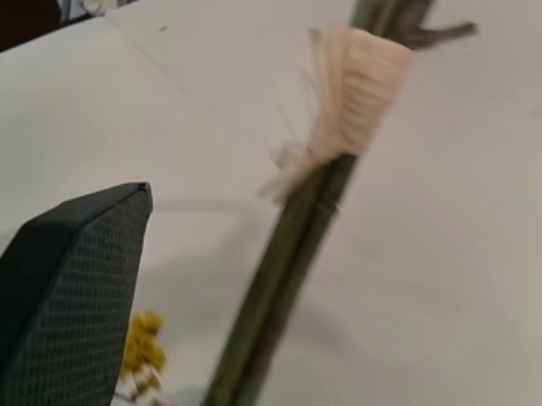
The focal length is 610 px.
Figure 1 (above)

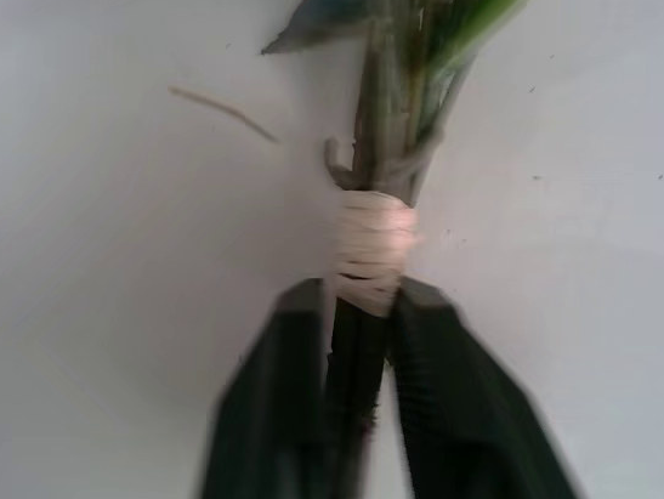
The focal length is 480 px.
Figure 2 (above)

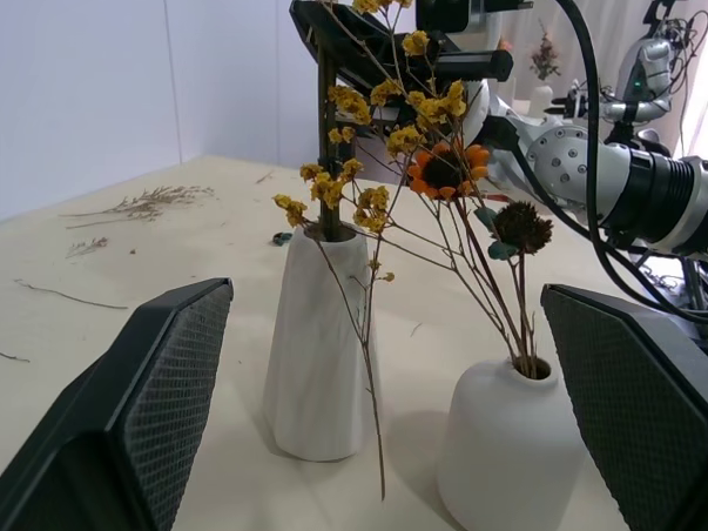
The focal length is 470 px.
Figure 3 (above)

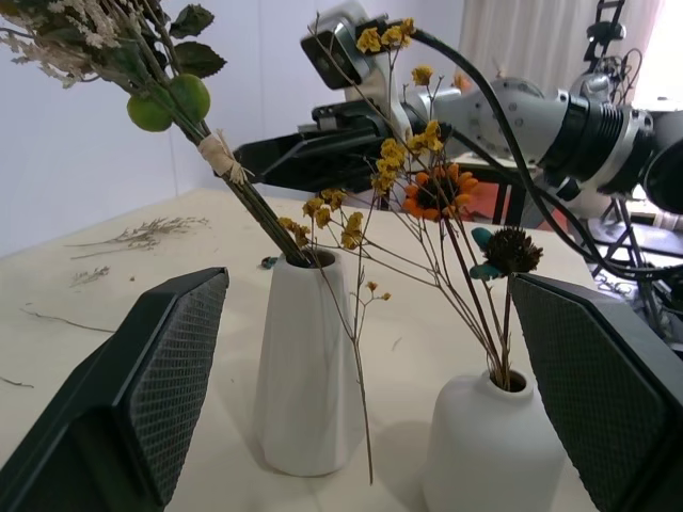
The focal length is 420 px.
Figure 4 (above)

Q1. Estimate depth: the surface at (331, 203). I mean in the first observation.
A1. 14 centimeters

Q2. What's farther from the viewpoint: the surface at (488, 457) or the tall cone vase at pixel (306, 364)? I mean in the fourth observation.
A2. the tall cone vase at pixel (306, 364)

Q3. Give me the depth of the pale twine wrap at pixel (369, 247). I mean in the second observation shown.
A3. 9 centimeters

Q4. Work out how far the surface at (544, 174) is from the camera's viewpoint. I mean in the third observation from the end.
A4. 11 centimeters

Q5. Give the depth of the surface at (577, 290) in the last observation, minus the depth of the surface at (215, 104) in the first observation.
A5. -43 centimeters

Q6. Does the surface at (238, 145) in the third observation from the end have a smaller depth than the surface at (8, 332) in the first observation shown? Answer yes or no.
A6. no

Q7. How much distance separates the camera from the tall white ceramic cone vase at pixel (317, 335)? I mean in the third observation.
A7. 25 centimeters

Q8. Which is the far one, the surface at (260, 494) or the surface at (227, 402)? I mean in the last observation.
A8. the surface at (227, 402)

